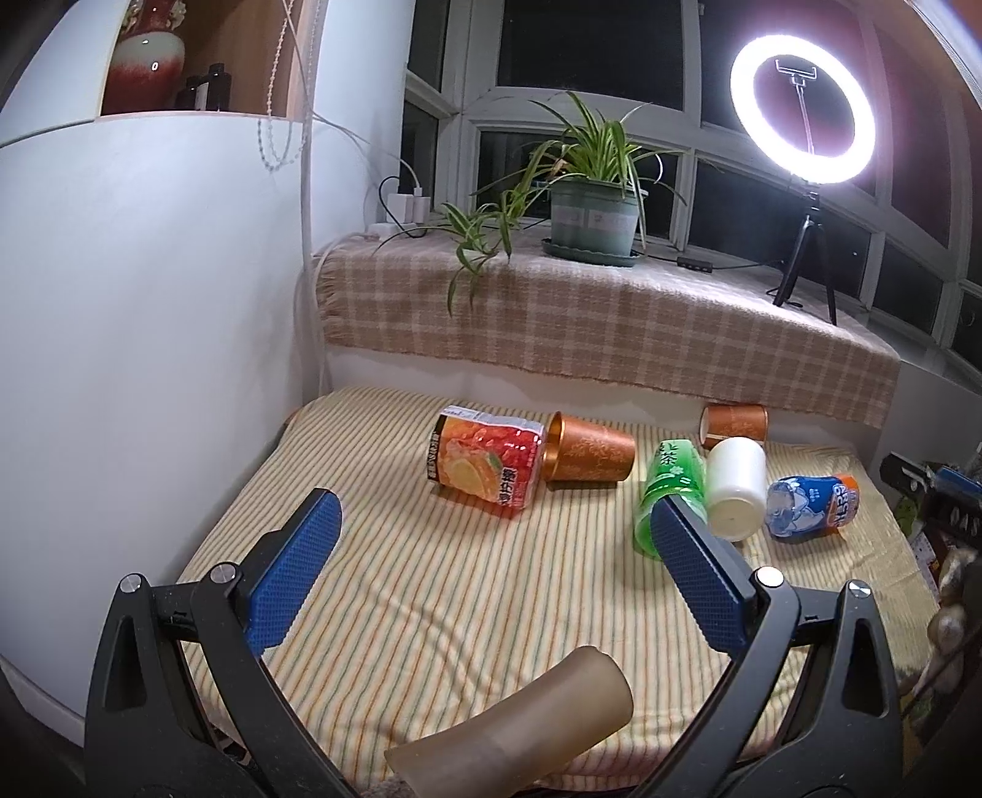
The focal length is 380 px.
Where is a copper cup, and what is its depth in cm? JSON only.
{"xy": [581, 450], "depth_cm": 35.7}
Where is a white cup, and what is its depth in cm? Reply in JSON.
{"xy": [738, 461], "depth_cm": 31.6}
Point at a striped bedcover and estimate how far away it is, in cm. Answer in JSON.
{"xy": [441, 602], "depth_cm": 25.5}
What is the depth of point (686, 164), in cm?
89.5
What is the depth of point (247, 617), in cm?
5.6
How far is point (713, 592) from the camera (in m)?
0.07
